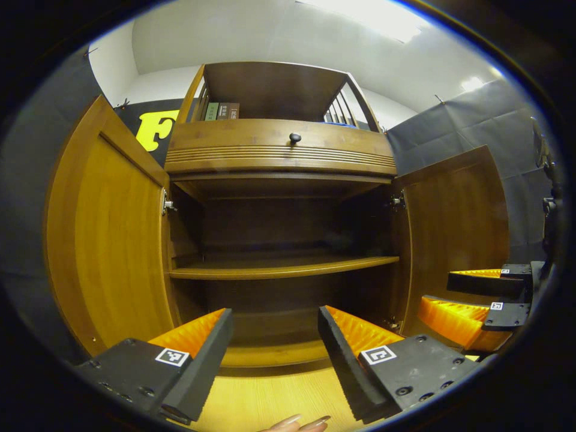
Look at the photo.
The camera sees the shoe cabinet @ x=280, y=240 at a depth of 737mm.
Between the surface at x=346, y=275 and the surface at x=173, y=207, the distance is 685mm.
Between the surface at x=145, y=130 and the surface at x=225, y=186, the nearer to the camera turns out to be the surface at x=225, y=186.
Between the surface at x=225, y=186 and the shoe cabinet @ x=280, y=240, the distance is 358mm.
